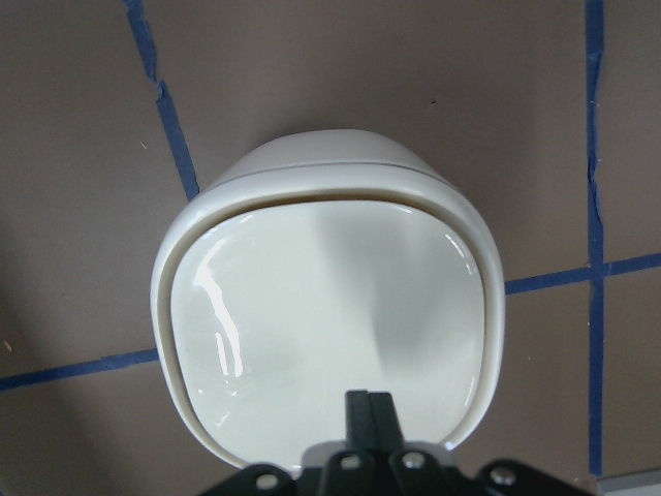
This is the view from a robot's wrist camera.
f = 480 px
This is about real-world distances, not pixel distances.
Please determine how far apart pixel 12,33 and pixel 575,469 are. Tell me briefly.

Estimated: 487 mm.

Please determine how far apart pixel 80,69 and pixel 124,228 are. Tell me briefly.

Estimated: 95 mm.

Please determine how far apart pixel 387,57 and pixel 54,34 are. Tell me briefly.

Estimated: 182 mm.

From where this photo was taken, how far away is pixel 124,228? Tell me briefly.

That's 302 mm.

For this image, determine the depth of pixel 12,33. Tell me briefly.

Approximately 257 mm.

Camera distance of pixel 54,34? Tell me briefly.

I'd estimate 258 mm.

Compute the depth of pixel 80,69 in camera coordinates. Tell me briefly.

Maybe 265 mm.

